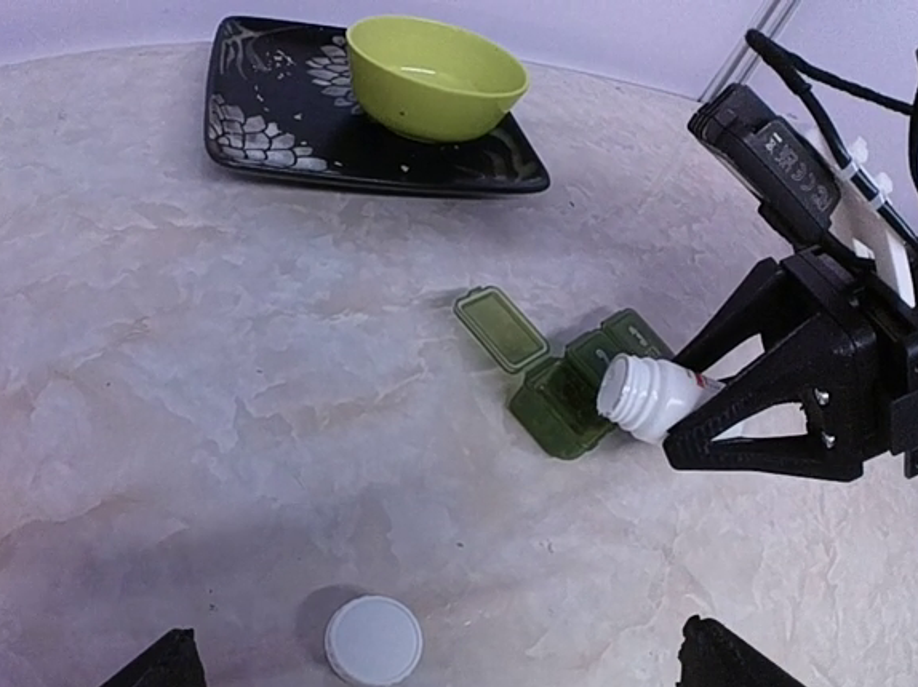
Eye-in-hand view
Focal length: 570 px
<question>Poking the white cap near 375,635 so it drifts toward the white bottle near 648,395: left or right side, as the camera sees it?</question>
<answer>left</answer>
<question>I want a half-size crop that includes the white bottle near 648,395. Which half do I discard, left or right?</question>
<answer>left</answer>
